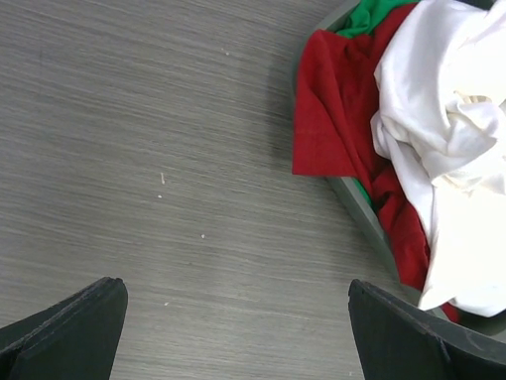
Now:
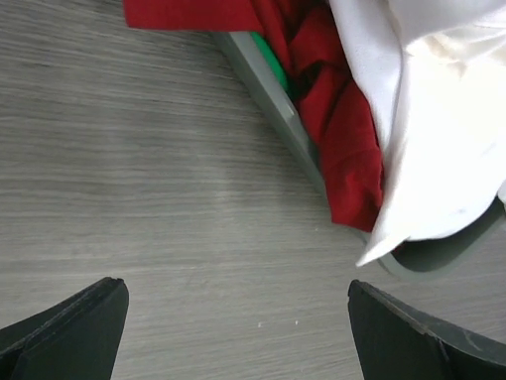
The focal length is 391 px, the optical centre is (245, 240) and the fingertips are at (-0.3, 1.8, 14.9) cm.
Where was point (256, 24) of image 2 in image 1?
[354, 173]
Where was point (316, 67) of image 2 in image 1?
[387, 194]
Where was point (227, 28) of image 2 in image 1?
[339, 174]
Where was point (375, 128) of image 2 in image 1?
[421, 223]
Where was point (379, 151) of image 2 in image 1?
[424, 235]
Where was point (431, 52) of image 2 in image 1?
[449, 185]
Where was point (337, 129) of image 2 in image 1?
[399, 224]
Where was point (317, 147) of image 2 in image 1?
[389, 236]
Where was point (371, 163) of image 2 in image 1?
[419, 239]
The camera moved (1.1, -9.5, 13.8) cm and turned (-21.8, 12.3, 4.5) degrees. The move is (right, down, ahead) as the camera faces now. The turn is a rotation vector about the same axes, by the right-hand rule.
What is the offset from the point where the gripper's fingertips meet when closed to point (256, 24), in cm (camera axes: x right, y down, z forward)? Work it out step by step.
In image 1: (354, 173)
Lens distortion: small, but the shift is too small to rely on once the turn is undone
Estimated depth ~ 17.3 cm
Right of the camera = (x - centre x) * depth / focal length = (256 - 245) * 17.3 / 391 = 0.5 cm
Down from the camera = (y - centre y) * depth / focal length = (24 - 240) * 17.3 / 391 = -9.6 cm
Offset = (right, down, depth) - fingertips = (0.5, -9.6, 17.3) - (-0.3, 1.8, 14.9) = (0.8, -11.4, 2.4) cm
Between the fingers? no
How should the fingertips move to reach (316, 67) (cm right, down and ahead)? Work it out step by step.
In image 1: (387, 194)
Lens distortion: small
Corrected for the turn = (387, 194) rotated by (21.8, -12.3, -4.5) degrees = (298, 26)
Parallax in y = 26 - 67 = -41 px
Pixels from centre = 26 - 240 = -214 px
Depth = (focal length * move down - pixels from centre * move ahead) / parallax = (391 * (-9.5) - (-214) * 13.8) / (-41) = (-3714.5 - (-2953.2)) / (-41) = -761.3 / (-41) = 18.6 cm
Right of the camera = (x - centre x) * depth / focal length = (316 - 245) * 18.6 / 391 = 3.4 cm
Down from the camera = (y - centre y) * depth / focal length = (67 - 240) * 18.6 / 391 = -8.2 cm
Offset = (right, down, depth) - fingertips = (3.4, -8.2, 18.6) - (-0.3, 1.8, 14.9) = (3.7, -10.0, 3.7) cm
Between the fingers? no
